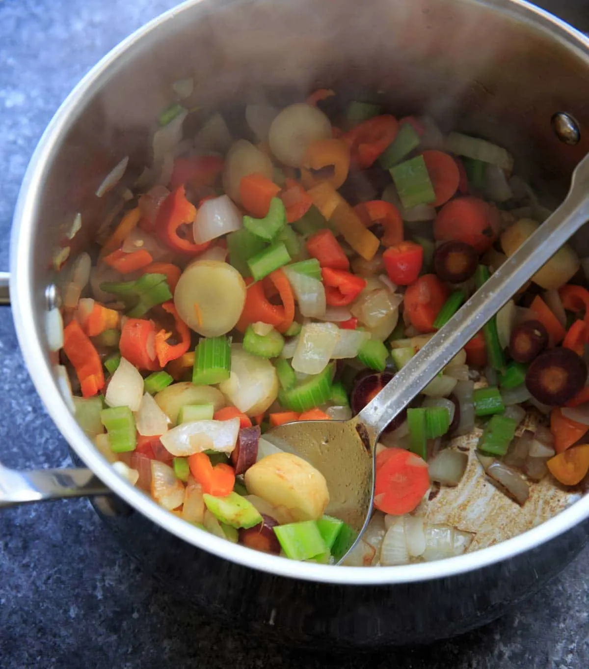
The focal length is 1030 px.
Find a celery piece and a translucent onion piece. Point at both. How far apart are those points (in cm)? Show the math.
Celery piece: pixel (232, 510), depth ≈ 34.5 cm
Translucent onion piece: pixel (202, 437), depth ≈ 36.6 cm
Gap in the image plane ≈ 2.5 cm
Depth gap = 36.6 − 34.5 = 2.1 cm
Straight-line distance = √(gap in the image plane² + depth gap²) = √(2.5² + 2.1²) = 3.3 cm
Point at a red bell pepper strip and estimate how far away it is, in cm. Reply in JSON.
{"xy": [83, 359], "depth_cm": 36.4}
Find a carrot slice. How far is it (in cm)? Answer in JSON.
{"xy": [400, 481], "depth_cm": 38.4}
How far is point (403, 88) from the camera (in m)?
0.400
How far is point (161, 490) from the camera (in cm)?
35.7
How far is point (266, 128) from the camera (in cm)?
40.6
